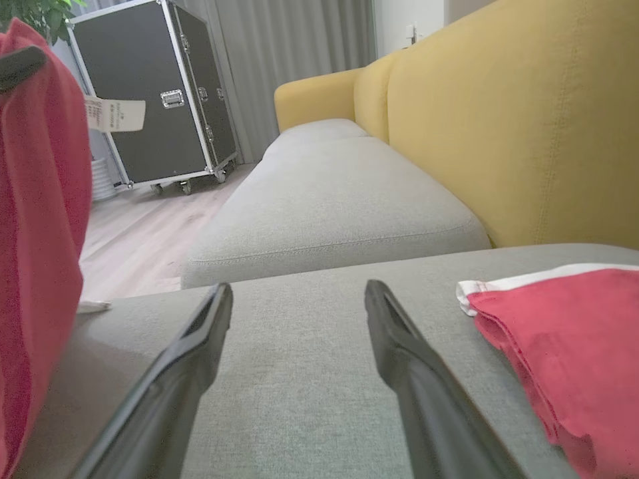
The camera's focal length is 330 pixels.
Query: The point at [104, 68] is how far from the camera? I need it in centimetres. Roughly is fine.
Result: 223 cm from the camera.
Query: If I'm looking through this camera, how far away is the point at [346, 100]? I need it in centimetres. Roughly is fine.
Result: It's 255 cm away.
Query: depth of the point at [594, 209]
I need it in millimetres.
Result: I'd say 479 mm.
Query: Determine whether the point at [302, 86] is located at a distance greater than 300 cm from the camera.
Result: Nope
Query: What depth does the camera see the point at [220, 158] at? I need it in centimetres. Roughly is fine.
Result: I'd say 274 cm.
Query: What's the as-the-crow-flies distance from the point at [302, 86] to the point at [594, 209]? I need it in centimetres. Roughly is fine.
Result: They're about 243 cm apart.
